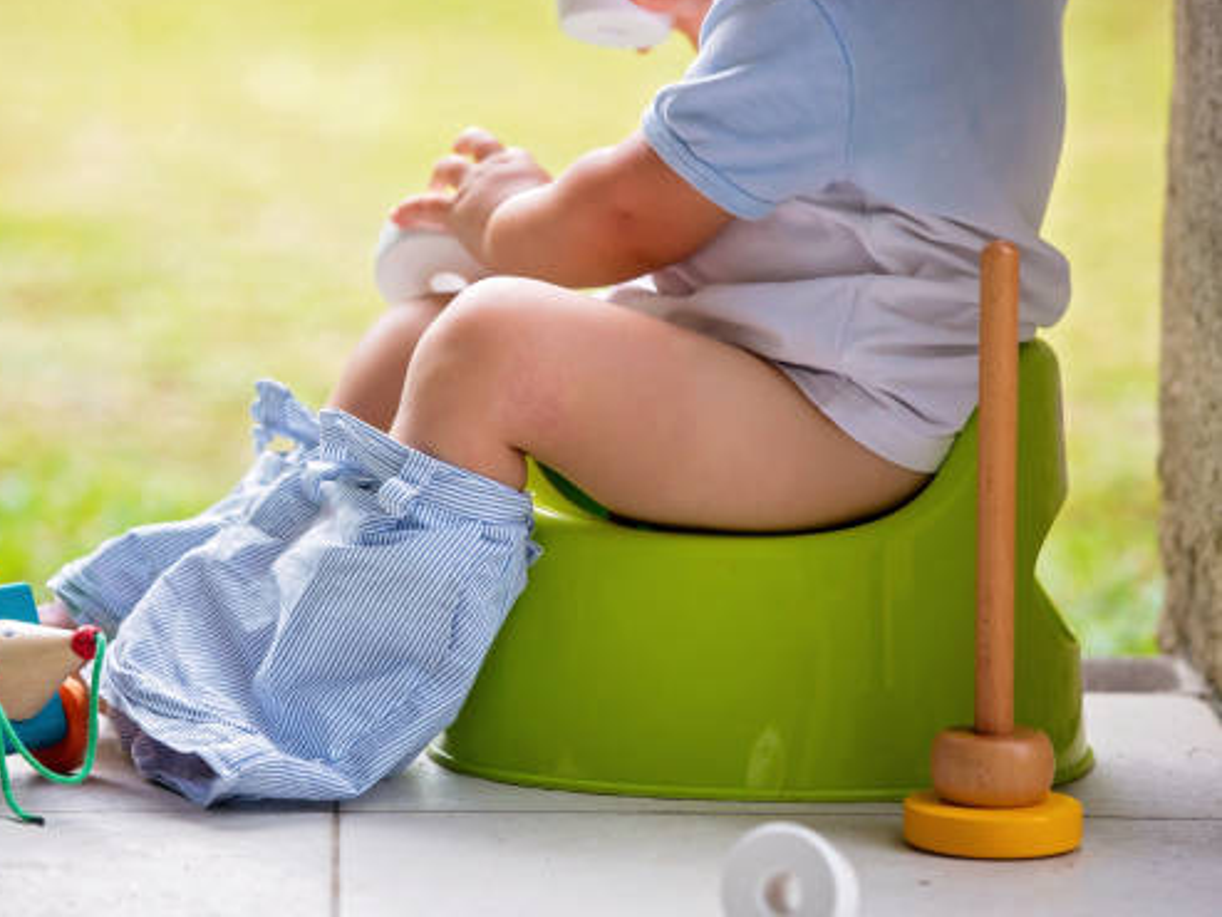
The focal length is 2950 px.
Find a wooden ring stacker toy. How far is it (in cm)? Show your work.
Pixel: (995, 752)
Edge pixels: (990, 856), (1000, 241)
Size in the image = sqrt((1000 - 990)^2 + (856 - 241)^2) = 615 px
True size: about 29.7 cm
Distance from the camera = focal length * true size / size in the image = 2950 * 29.7 / 615 = 142.5 cm
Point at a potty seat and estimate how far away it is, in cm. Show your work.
Pixel: (769, 643)
Edge pixels: (432, 747), (1042, 588)
Size in the image = sqrt((1042 - 432)^2 + (747 - 588)^2) = 630 px
True size: about 32.8 cm
Distance from the camera = focal length * true size / size in the image = 2950 * 32.8 / 630 = 153.6 cm
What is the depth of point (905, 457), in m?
1.540
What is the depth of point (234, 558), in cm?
157.3
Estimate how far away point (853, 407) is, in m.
1.527
